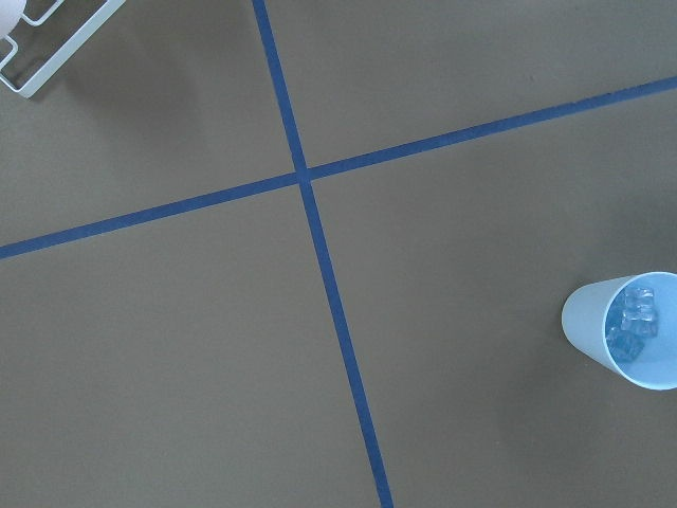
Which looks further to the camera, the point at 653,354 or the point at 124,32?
the point at 124,32

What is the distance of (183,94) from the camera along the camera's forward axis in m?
0.41

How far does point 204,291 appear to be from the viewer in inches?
15.78

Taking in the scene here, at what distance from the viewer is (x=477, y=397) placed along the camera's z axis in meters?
0.40

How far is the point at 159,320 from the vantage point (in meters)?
0.40

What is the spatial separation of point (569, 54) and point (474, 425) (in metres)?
0.32

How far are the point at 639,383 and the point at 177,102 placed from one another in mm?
399

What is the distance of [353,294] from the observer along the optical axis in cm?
40.2

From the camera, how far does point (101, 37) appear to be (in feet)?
1.33

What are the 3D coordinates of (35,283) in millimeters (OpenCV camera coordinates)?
(-247, 21, 400)

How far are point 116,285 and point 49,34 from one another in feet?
0.71

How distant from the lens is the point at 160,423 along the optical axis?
0.40 meters

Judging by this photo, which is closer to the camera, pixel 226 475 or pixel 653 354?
pixel 653 354

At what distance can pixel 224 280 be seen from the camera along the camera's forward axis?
40.1 centimetres

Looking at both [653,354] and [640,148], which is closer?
[653,354]

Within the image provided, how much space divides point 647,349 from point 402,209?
0.695 feet

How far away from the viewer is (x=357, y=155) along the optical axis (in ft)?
1.33

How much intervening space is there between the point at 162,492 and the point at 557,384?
332 mm

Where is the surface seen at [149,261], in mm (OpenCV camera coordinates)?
(-154, 4, 401)

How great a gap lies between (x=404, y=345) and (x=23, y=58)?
393mm

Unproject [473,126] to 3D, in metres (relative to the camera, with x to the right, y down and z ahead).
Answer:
(0.111, -0.108, 0.408)
